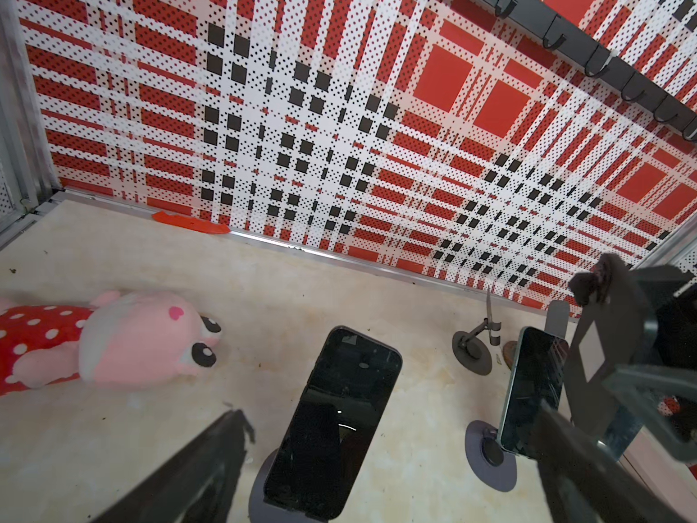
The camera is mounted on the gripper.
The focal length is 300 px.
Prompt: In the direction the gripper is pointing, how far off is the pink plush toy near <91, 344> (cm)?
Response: In the gripper's forward direction, the gap from the tips to the pink plush toy near <91, 344> measures 14.8 cm.

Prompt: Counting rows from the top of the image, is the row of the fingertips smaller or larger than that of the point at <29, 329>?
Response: The row number is larger for the fingertips.

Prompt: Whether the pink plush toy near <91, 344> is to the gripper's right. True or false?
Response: false

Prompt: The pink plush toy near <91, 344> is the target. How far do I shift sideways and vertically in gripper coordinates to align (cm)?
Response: The in-plane displacement from the gripper axis to the pink plush toy near <91, 344> amounts to 26.1 cm left and 9.8 cm down.

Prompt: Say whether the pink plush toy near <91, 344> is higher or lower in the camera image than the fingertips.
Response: The pink plush toy near <91, 344> is higher in the camera image.

